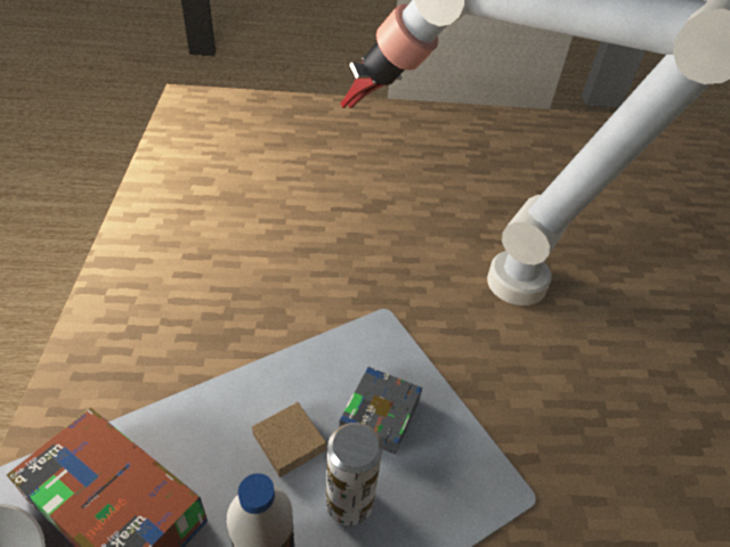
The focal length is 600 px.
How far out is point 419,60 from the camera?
0.80 m

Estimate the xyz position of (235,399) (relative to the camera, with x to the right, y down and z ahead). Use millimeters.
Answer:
(-162, 159, 759)

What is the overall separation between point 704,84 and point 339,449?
0.52m

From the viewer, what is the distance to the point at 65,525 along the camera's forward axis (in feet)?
1.90

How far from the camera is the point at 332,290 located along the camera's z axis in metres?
0.90

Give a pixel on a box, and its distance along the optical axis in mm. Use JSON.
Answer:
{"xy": [107, 489], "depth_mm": 607}

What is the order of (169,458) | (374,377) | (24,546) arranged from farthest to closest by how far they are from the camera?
(374,377)
(169,458)
(24,546)

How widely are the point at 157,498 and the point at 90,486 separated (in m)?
0.07

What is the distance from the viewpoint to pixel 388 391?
0.74 meters

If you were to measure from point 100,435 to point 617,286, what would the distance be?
76.3 cm

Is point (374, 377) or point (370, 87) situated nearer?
point (374, 377)

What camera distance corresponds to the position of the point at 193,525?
625mm

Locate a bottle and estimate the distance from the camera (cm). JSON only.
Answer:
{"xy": [260, 515], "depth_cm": 51.0}

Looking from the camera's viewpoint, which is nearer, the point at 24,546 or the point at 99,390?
the point at 24,546

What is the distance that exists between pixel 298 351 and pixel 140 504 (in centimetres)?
28.1

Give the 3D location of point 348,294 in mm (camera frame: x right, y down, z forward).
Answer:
(-24, 32, 897)

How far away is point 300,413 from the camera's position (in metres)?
0.73

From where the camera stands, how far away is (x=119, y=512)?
592 millimetres

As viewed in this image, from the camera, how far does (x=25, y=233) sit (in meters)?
2.09
